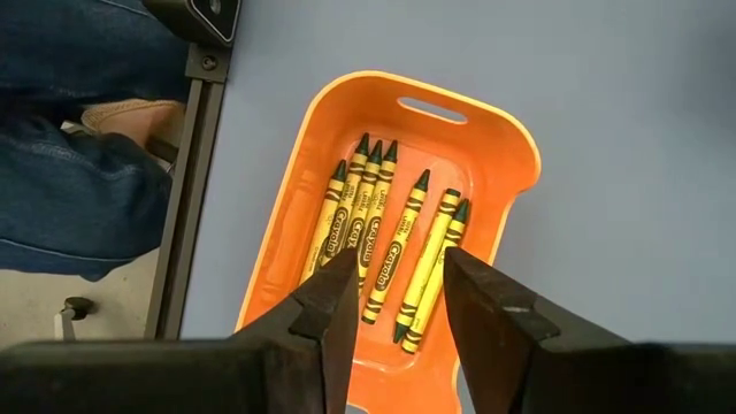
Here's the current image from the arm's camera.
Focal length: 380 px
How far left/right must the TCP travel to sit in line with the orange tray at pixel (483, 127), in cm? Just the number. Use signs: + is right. +4.3
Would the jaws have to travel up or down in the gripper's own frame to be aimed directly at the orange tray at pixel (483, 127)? up
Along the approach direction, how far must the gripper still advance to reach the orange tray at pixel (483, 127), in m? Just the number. 0.080
